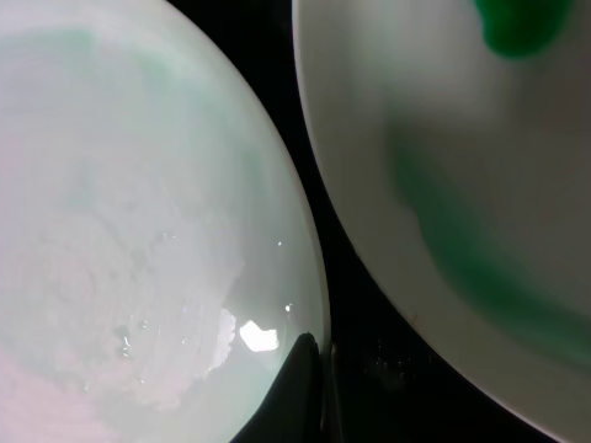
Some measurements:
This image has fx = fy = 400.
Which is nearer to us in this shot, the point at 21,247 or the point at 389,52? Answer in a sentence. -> The point at 389,52 is nearer the lens.
